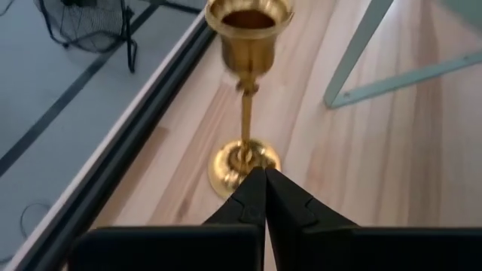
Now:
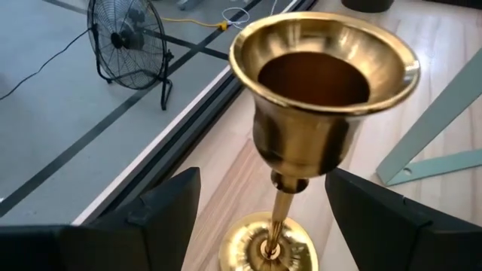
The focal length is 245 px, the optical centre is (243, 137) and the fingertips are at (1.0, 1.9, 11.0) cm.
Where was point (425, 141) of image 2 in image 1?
[351, 69]
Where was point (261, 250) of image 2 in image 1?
[238, 157]
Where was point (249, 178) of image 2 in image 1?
[225, 113]
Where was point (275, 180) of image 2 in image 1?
[238, 88]
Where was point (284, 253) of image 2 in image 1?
[255, 158]
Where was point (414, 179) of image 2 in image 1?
[351, 102]
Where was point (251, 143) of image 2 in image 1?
[224, 85]
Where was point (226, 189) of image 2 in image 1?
[207, 124]
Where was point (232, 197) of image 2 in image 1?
[212, 130]
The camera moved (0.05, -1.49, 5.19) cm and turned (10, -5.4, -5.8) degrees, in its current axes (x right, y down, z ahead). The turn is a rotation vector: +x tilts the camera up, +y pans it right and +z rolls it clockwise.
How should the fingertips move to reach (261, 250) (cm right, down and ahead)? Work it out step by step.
Match in image 1: (238, 157)
Lens distortion: small
With the camera's turn undone = (238, 157) rotated by (-10, 5.4, 5.8) degrees = (257, 202)
Shift in y = 202 − 250 = -48 px
Pixels from centre = 202 − 137 = 65 px
Depth = (focal length × move down − pixels from centre × move ahead) ÷ shift = (245 × (-1.49) − 65 × 5.19) ÷ (-48) = (-365.05 − 337.35) ÷ (-48) = -702.4 ÷ (-48) = 14.6 cm
Right of the camera = (x − centre x) × depth ÷ focal length = (261 − 243) × 14.6 ÷ 245 = 1.1 cm
Down from the camera = (y − centre y) × depth ÷ focal length = (250 − 137) × 14.6 ÷ 245 = 6.7 cm
Offset = (right, down, depth) − fingertips = (1.1, 6.7, 14.6) − (1.0, 1.9, 11.0) = (0.1, 4.8, 3.6) cm
Is that point where the fingertips would close? no
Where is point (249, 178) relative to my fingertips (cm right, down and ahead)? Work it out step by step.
Match in image 1: (225, 113)
Lens distortion: small
With the camera's turn undone = (225, 113) rotated by (-10, 5.4, 5.8) degrees = (248, 155)
Shift in y = 155 − 178 = -23 px
Pixels from centre = 155 − 137 = 18 px
Depth = (focal length × move down − pixels from centre × move ahead) ÷ shift = (245 × (-1.49) − 18 × 5.19) ÷ (-23) = (-365.05 − 93.42) ÷ (-23) = -458.47 ÷ (-23) = 19.9 cm
Right of the camera = (x − centre x) × depth ÷ focal length = (249 − 243) × 19.9 ÷ 245 = 0.5 cm
Down from the camera = (y − centre y) × depth ÷ focal length = (178 − 137) × 19.9 ÷ 245 = 3.3 cm
Offset = (right, down, depth) − fingertips = (0.5, 3.3, 19.9) − (1.0, 1.9, 11.0) = (-0.5, 1.4, 8.9) cm
Is that point where the fingertips would close? no
